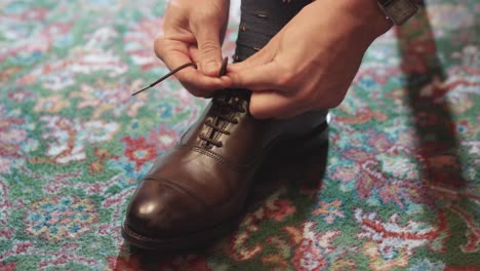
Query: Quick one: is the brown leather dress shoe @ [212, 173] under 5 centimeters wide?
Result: no
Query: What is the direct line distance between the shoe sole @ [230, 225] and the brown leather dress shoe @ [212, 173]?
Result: Best guess: 6.1 centimeters.
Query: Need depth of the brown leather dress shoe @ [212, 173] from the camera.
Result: The camera is 86.9 centimeters from the brown leather dress shoe @ [212, 173].
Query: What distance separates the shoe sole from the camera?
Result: About 88.0 centimeters.
